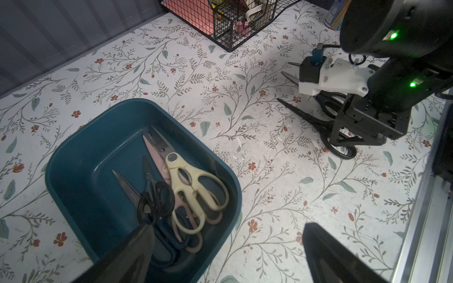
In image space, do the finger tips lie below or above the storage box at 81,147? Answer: below
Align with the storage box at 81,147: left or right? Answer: left
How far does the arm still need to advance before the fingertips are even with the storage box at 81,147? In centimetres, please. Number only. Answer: 14.3
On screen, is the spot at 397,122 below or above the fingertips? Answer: above
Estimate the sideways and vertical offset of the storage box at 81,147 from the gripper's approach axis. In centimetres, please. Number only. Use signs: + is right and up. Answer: [-21.5, -2.6]
